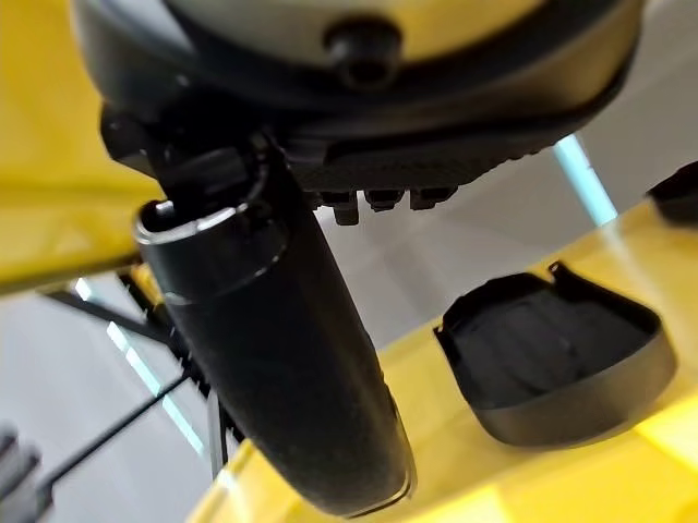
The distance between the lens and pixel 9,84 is 5.8 inches.
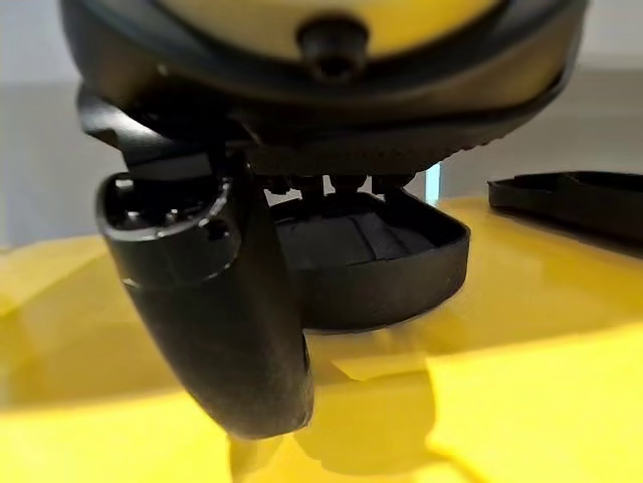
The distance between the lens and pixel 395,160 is 2.8 inches.
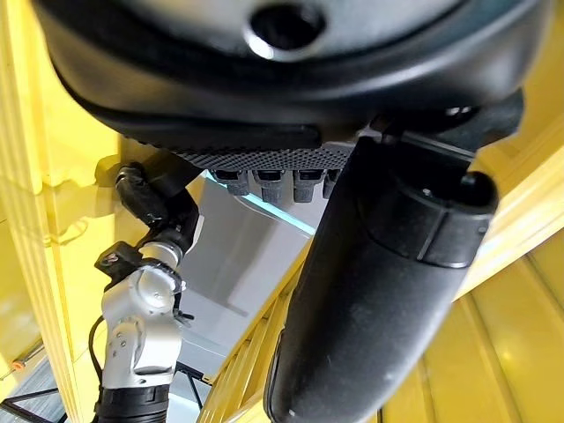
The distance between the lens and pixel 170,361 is 10.5 inches.
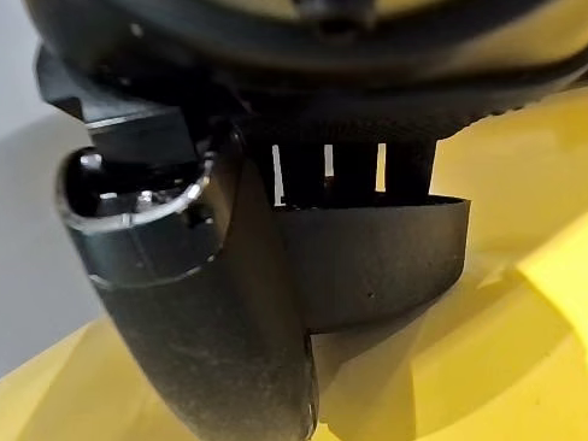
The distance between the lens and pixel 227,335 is 2.4 inches.
